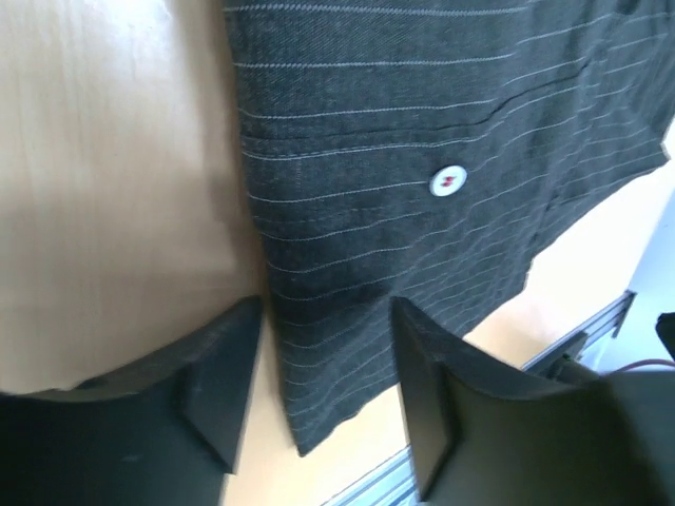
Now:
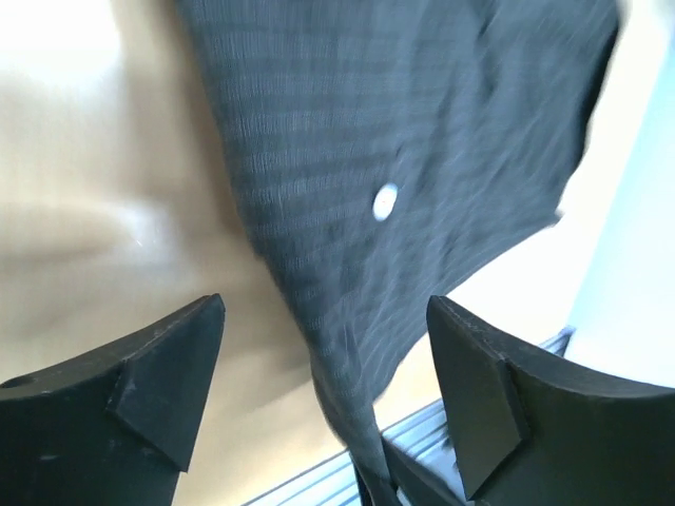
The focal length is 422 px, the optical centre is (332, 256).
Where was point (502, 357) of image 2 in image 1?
on the gripper
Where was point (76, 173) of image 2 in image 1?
[65, 139]
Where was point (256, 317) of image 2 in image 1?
hidden
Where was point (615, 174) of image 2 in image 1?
out of view
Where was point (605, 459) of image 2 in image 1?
on the gripper
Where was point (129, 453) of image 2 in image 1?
on the gripper
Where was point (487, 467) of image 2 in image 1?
on the gripper
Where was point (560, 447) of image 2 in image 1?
on the gripper
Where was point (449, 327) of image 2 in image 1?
on the gripper
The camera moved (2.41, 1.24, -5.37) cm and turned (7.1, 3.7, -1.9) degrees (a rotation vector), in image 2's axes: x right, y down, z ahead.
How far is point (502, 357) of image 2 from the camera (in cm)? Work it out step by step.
Match in image 1: it moves with the camera, so can't triangulate
Estimated depth ≈ 8.9 cm
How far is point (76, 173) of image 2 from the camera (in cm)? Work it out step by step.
Match in image 1: (65, 139)
Lens distortion: small
With the camera's turn undone = (65, 139) rotated by (-7.1, -3.7, 1.9) degrees = (37, 181)
Parallax in x = 37 - 76 = -39 px
Pixels from centre = 37 - 332 = -295 px
Depth = (focal length * move right - pixels from centre * move ahead) / parallax = (422 * 2.41 - (-295) * (-5.37)) / (-39) = (1017.02 - 1584.15) / (-39) = -567.13 / (-39) = 14.5 cm
